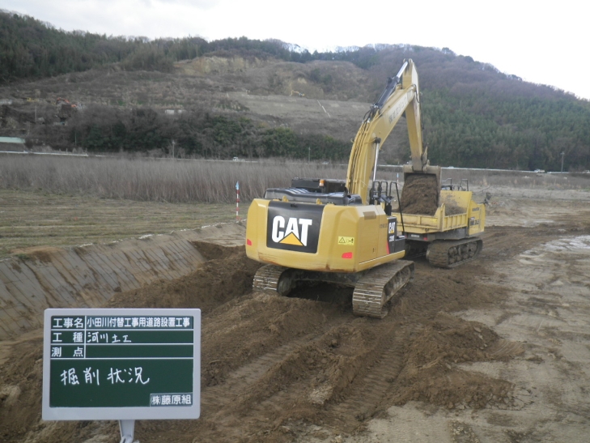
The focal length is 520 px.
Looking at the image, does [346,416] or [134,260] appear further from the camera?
[134,260]

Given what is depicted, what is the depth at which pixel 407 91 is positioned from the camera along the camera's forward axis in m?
10.2

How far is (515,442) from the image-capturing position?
3964mm

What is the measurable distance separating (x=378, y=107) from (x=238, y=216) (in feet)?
22.3

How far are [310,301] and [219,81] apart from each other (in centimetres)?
5716

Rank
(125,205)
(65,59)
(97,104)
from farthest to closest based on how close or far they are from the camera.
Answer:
1. (65,59)
2. (97,104)
3. (125,205)

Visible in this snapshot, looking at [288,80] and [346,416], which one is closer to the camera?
[346,416]

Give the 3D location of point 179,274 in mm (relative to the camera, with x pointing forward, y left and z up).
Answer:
(9236, 2068, -954)

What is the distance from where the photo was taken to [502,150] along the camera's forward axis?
48.0 meters

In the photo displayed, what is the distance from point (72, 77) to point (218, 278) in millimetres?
52273

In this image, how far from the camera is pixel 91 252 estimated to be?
320 inches

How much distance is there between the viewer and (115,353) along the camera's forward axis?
9.74 ft

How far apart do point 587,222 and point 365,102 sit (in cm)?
4564

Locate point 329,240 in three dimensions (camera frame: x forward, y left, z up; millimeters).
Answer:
(6714, -452, -252)

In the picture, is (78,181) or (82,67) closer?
(78,181)

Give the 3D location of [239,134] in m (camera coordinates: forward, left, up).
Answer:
(37.16, 3.96, 6.28)

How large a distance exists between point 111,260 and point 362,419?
5384 millimetres

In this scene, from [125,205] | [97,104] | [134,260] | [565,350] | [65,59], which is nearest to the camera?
[565,350]

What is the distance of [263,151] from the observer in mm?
36908

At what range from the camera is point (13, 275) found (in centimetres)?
670

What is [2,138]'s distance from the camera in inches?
1302

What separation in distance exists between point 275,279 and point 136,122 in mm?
29343

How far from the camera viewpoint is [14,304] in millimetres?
6350
